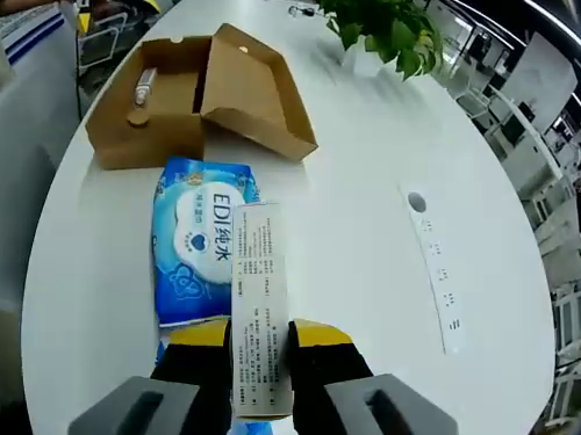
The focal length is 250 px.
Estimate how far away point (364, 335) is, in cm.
23.9
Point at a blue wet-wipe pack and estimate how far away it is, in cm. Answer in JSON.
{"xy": [196, 195], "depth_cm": 24.8}
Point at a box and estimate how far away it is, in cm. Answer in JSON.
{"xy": [262, 381], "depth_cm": 9.0}
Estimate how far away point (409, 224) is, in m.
0.328
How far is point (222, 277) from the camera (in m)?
0.214
